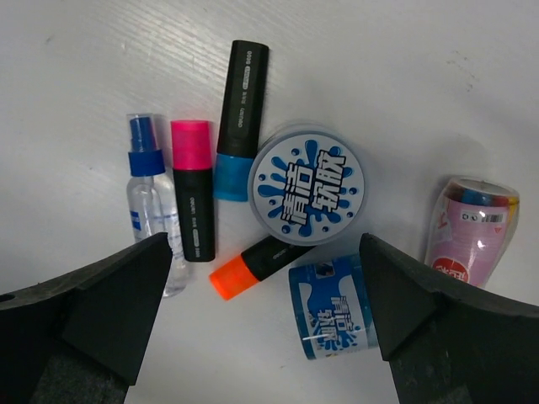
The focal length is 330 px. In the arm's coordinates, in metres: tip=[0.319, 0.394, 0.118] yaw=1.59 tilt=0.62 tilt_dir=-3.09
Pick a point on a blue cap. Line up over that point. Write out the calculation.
Blue cap: pixel (232, 168)
Spot straight below the gripper: (267, 220)
Error right in the image ~ -0.027 m
Error up in the image ~ 0.020 m
Image right, in the arm's axes = (cos(yaw), sin(yaw)) = (cos(1.59), sin(1.59)) = (-0.019, 1.000)
Image up, in the arm's axes = (-sin(yaw), cos(yaw)) = (-1.000, -0.019)
Move = error right * image right + error up * image up = -0.027 * (-0.019, 1.000) + 0.020 * (-1.000, -0.019) = (-0.019, -0.027) m
Target = tip + move = (0.319, 0.394) + (-0.019, -0.027) = (0.300, 0.367) m
Length of the move = sqrt((-0.019)**2 + (-0.027)**2) = 0.033 m
Already lined up (within 0.02 m)? 0.033 >= 0.02, so no
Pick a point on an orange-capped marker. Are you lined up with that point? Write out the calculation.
Orange-capped marker: pixel (270, 254)
Spot straight below the gripper: (267, 220)
Error right in the image ~ -0.001 m
Error up in the image ~ -0.044 m
Image right, in the arm's axes = (cos(yaw), sin(yaw)) = (cos(1.59), sin(1.59)) = (-0.019, 1.000)
Image up, in the arm's axes = (-sin(yaw), cos(yaw)) = (-1.000, -0.019)
Move = error right * image right + error up * image up = -0.001 * (-0.019, 1.000) + (-0.044) * (-1.000, -0.019) = (0.044, 0.000) m
Target = tip + move = (0.319, 0.394) + (0.044, 0.000) = (0.363, 0.394) m
Length of the move = sqrt(0.044**2 + 0.000**2) = 0.044 m
Lined up (within 0.02 m)? 0.044 >= 0.02, so no
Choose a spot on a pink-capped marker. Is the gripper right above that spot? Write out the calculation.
Pink-capped marker: pixel (191, 145)
Spot straight below the gripper: (267, 220)
Error right in the image ~ -0.054 m
Error up in the image ~ 0.036 m
Image right, in the arm's axes = (cos(yaw), sin(yaw)) = (cos(1.59), sin(1.59)) = (-0.019, 1.000)
Image up, in the arm's axes = (-sin(yaw), cos(yaw)) = (-1.000, -0.019)
Move = error right * image right + error up * image up = -0.054 * (-0.019, 1.000) + 0.036 * (-1.000, -0.019) = (-0.035, -0.055) m
Target = tip + move = (0.319, 0.394) + (-0.035, -0.055) = (0.284, 0.339) m
Length of the move = sqrt((-0.035)**2 + (-0.055)**2) = 0.065 m
Lined up (within 0.02 m)? 0.065 >= 0.02, so no
